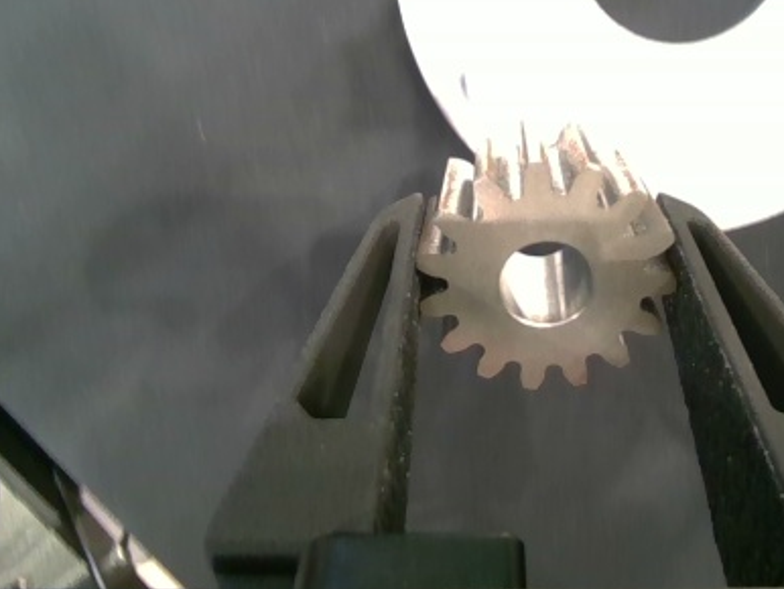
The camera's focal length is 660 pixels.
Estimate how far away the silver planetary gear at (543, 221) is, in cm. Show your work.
Actual span: about 3.7 cm
Endpoints: (537, 144), (555, 364)
Apparent span = sqrt((555 - 537)^2 + (364 - 144)^2) = 221 px
Distance from the camera = focal length * actual span / apparent span = 660 * 3.7 / 221 = 11.0 cm
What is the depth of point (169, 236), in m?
0.19
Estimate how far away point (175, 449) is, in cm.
20.6
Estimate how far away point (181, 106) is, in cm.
17.6
